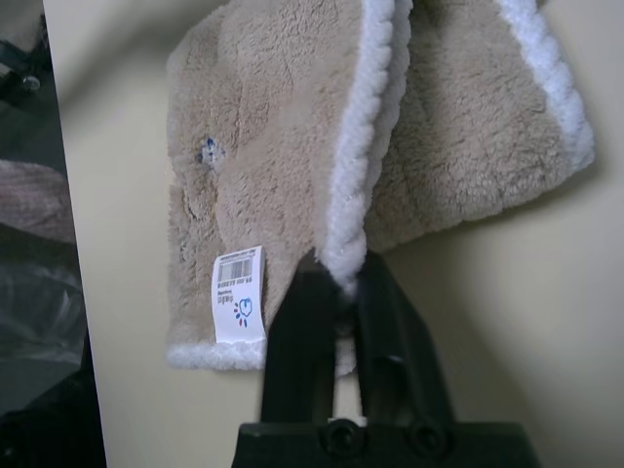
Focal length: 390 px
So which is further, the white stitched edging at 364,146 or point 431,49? point 431,49
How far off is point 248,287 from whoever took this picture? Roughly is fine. 16 cm
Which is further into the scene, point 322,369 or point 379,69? point 379,69
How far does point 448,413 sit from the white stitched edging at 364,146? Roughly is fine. 8 cm
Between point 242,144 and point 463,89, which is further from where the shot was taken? point 242,144
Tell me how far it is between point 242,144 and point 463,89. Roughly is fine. 10 cm
